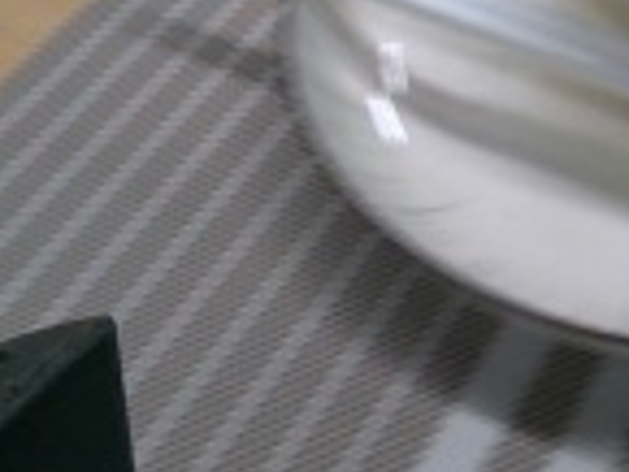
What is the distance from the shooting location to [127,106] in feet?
0.842

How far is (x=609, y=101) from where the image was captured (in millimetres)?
220

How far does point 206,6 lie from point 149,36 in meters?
0.018

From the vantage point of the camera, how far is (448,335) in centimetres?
20.0

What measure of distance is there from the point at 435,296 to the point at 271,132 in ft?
0.214

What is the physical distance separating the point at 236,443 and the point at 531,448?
5.9cm

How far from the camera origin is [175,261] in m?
0.224

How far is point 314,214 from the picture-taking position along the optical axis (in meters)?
0.225

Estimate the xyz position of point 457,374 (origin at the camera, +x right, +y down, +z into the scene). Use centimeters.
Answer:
(3.0, 2.9, 19.4)

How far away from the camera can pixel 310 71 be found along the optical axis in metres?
0.213

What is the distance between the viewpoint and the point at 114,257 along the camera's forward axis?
228mm

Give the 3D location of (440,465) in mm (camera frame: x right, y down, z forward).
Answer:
(25, 45, 182)

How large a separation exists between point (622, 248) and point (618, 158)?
1.02 inches

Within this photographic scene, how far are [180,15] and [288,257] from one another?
9.1 cm

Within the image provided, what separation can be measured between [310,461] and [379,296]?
40 mm

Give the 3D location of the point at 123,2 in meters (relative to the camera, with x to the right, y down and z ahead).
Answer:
(-0.051, -0.065, 0.282)

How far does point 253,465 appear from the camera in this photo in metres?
0.191

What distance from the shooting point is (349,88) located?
22.0 cm
